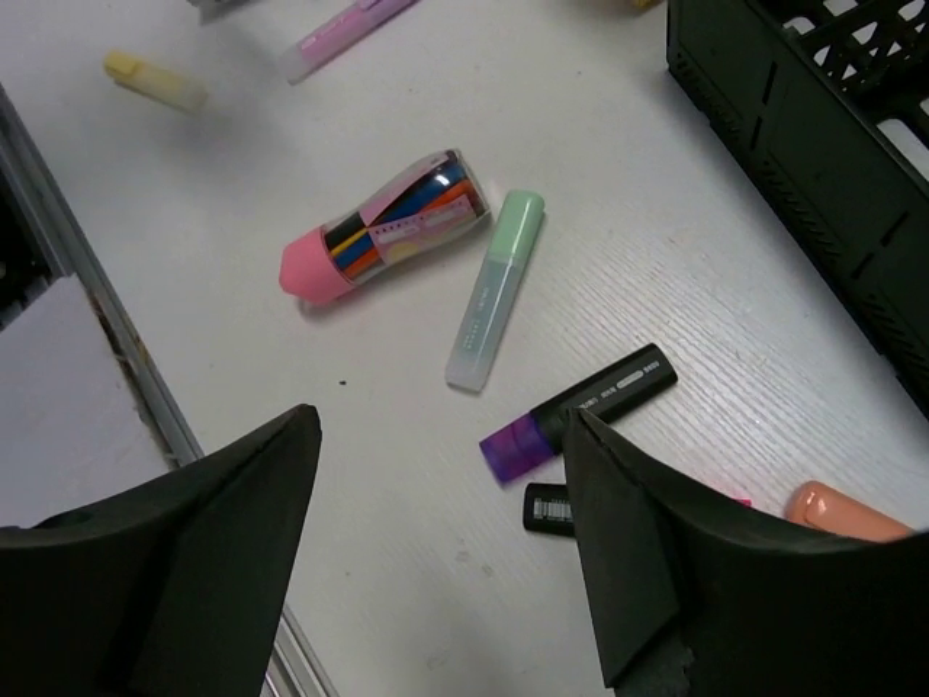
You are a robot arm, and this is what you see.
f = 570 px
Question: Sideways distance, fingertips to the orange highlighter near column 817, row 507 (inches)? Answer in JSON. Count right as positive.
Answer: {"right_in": 6.3}

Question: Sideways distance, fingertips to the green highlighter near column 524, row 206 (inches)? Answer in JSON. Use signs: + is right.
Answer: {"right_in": 1.5}

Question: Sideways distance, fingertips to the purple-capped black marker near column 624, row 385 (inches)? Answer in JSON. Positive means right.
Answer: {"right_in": 3.4}

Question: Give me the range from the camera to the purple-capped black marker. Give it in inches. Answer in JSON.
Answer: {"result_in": 11.2}

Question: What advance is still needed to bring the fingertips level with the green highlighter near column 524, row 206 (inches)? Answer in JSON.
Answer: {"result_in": 7.4}

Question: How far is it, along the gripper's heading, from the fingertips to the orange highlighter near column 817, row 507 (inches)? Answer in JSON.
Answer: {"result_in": 0.9}

